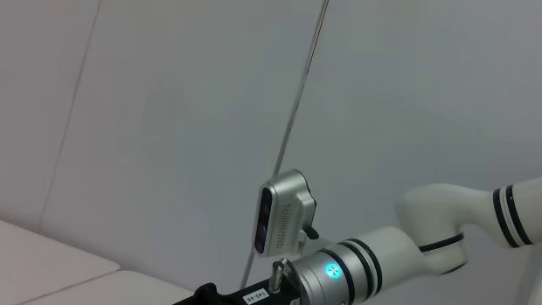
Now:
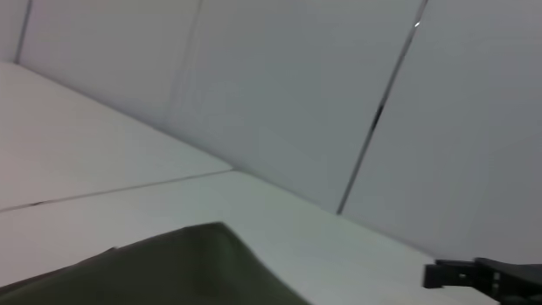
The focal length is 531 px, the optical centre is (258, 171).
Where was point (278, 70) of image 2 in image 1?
[163, 158]
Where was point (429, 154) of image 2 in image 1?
[323, 234]
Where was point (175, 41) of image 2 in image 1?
[47, 134]
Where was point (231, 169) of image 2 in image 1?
[117, 269]
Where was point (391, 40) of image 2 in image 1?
[273, 124]
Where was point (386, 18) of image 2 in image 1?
[267, 103]
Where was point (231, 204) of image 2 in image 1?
out of view
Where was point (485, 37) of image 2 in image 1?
[361, 117]
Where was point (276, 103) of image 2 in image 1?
[163, 193]
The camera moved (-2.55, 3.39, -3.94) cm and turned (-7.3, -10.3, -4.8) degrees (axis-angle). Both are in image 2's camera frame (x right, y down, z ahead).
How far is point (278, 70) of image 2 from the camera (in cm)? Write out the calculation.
In image 1: (163, 158)
Lens distortion: small
Without the rotation = (163, 158) rotated by (7.3, 10.3, 4.8) degrees = (263, 86)
Disparity in y = 86 - 70 = 16 px
Pixels from centre = 86 - 171 = -85 px
Depth = (focal length * move down - pixels from centre * move ahead) / disparity = (531 * 3.39 - (-85) * (-3.94)) / 16 = (1800.09 - 334.9) / 16 = 1465.19 / 16 = 91.6 cm
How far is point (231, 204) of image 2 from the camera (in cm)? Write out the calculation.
In image 1: out of view, so can't triangulate
Depth by eye ≈ 73.8 cm
